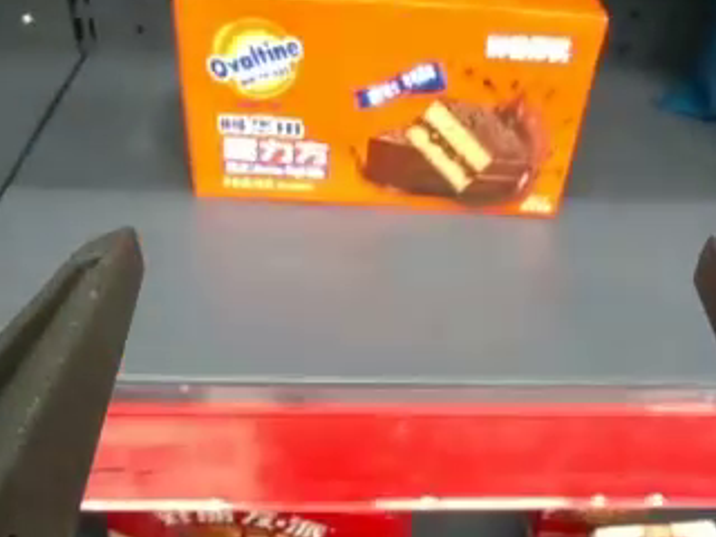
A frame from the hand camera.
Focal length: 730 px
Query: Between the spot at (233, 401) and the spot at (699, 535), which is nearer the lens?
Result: the spot at (233, 401)
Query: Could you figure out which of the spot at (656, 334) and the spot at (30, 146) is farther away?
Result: the spot at (30, 146)
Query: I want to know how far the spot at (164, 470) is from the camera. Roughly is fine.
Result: 25 cm
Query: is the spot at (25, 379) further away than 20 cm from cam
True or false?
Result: false
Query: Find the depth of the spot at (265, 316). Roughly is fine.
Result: 26 cm
